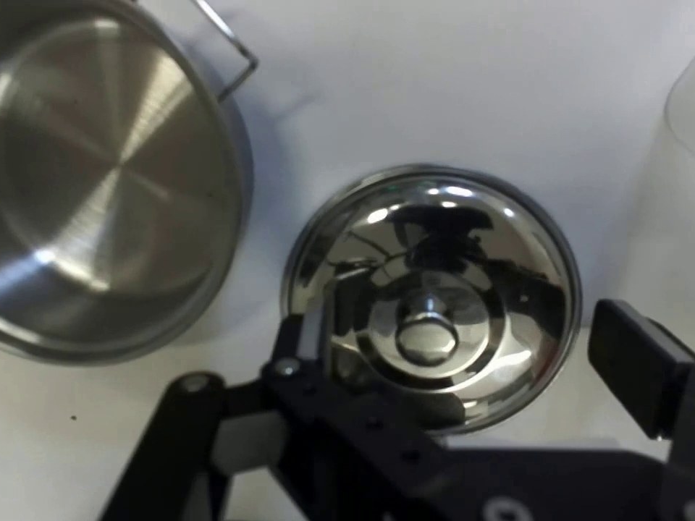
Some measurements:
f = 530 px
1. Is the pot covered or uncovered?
The pot is uncovered.
2. The spot at (202, 165) closer than 110 mm to the lens?
no
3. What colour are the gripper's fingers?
The gripper's fingers are mostly black.
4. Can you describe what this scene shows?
A shiny round metal lid with a knob lies on a white surface, with a metal pot at the upper left. Black gripper parts reach in from the bottom and right. Part of a clear or pale object shows at the right edge.
5. Tell me how far into the scene the small steel pot at (115, 155) sits, measured from the camera. Tell me briefly.
Close to 168 mm.
6. The small round shiny steel lid at (436, 319) — depth? Tell me briefly.
168 mm, roughly.
